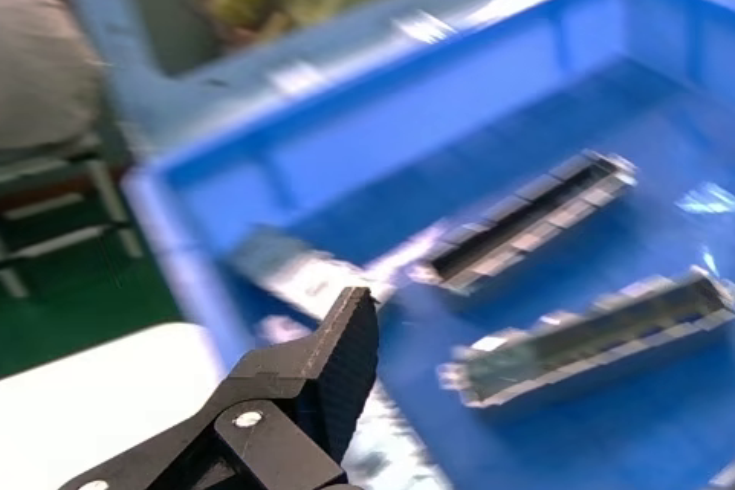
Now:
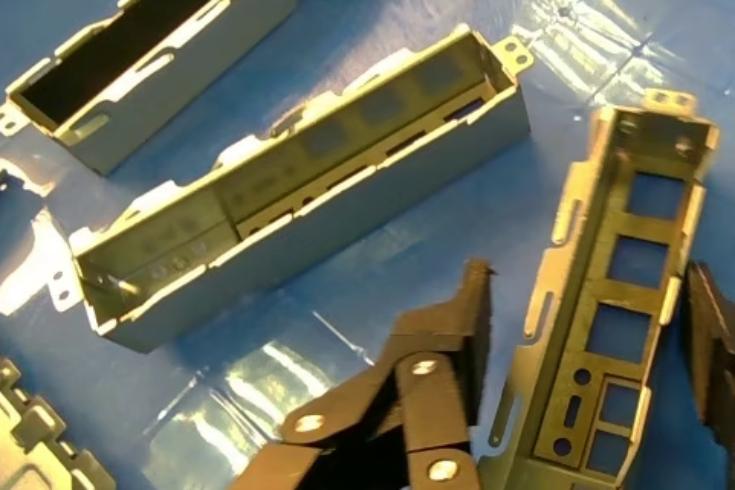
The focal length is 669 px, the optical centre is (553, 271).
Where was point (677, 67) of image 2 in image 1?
out of view
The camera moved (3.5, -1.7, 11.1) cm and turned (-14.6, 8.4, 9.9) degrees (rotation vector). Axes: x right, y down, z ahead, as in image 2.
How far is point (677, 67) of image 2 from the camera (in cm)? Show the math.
Same point in image 1: out of view, so can't triangulate
Depth by eye ≈ 22.7 cm
